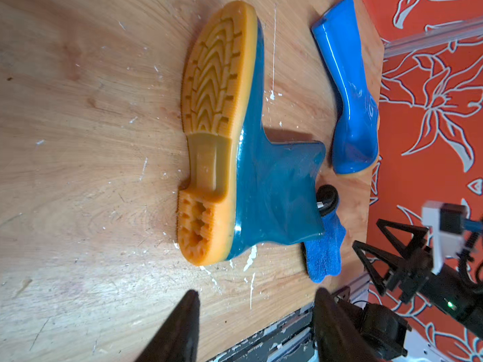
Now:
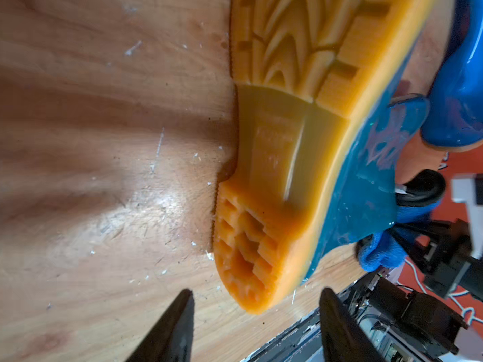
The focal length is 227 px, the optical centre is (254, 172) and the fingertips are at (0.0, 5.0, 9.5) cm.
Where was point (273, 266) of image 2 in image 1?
[209, 223]
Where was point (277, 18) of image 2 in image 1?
[200, 103]
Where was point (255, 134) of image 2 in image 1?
[197, 158]
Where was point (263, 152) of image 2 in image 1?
[201, 166]
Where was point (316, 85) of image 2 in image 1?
[217, 127]
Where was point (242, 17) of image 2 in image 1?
[186, 104]
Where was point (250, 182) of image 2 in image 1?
[197, 185]
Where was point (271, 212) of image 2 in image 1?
[207, 196]
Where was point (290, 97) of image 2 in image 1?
[208, 134]
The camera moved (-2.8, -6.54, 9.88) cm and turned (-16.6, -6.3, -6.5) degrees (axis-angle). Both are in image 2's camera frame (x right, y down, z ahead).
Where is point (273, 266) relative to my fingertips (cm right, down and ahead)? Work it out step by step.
Match in image 1: (209, 223)
Lens distortion: small
With the camera's turn undone = (209, 223) rotated by (16.6, 6.3, 6.5) degrees = (234, 152)
Shift in y = 152 - 266 = -114 px
Pixels from centre = 152 - 172 = -20 px
Depth = (focal length * move down - pixels from centre * move ahead) / shift = (227 * (-6.54) - (-20) * 9.88) / (-114) = (-1484.58 - (-197.6)) / (-114) = -1286.98 / (-114) = 11.3 cm
Right of the camera ≈ 0.9 cm
Down from the camera ≈ 4.4 cm
From the fingertips = (right, down, depth) - fingertips = (0.9, 4.4, 11.3) - (0.0, 5.0, 9.5) = (0.9, -0.6, 1.8) cm
Between the fingers? no
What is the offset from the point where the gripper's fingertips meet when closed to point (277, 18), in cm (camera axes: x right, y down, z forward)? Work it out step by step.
Match in image 1: (200, 103)
Lens distortion: small
With the camera's turn undone = (200, 103) rotated by (16.6, 6.3, 6.5) degrees = (233, 19)
Shift in x = 233 - 277 = -44 px
Pixels from centre = 233 - 254 = -21 px
Depth = (focal length * move right - pixels from centre * move ahead) / shift = (227 * (-2.8) - (-21) * 9.88) / (-44) = (-635.6 - (-207.48)) / (-44) = -428.12 / (-44) = 9.7 cm
Right of the camera ≈ 1.0 cm
Down from the camera ≈ -6.2 cm
From the fingertips = (right, down, depth) - fingertips = (1.0, -6.2, 9.7) - (0.0, 5.0, 9.5) = (1.0, -11.2, 0.2) cm
Between the fingers? no
